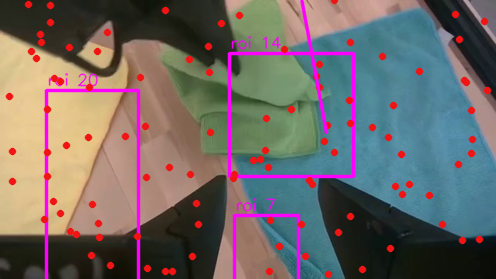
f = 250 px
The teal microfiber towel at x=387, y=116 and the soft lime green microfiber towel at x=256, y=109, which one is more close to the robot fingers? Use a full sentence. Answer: The hand is nearer to either the teal microfiber towel at x=387, y=116 or the soft lime green microfiber towel at x=256, y=109, and that one is the soft lime green microfiber towel.
